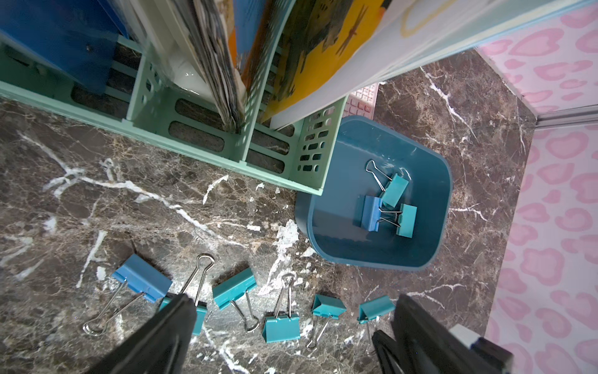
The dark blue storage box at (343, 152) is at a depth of 0.317 m.
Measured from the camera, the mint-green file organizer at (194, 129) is 0.235 m away.
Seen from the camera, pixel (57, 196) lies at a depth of 0.195 m.
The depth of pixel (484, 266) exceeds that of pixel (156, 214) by 0.286 m.
